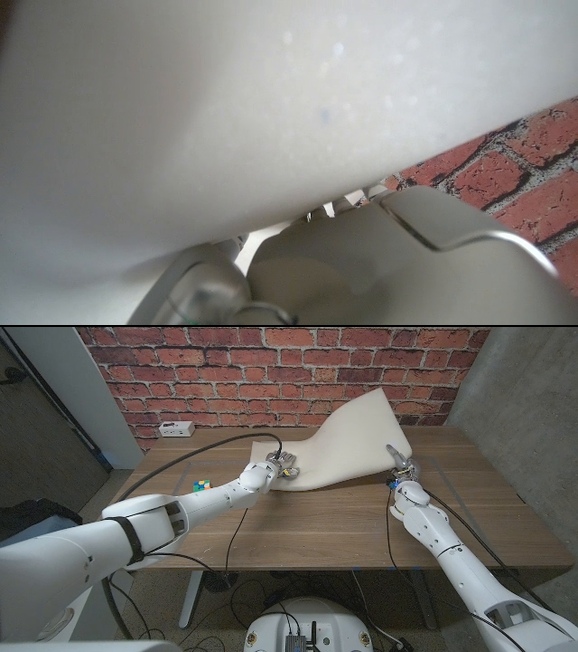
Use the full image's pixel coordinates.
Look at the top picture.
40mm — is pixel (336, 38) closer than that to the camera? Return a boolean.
False
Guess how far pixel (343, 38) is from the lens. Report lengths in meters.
0.055m
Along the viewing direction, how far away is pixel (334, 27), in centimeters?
5.6cm
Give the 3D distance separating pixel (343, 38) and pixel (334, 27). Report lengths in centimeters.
0.4cm
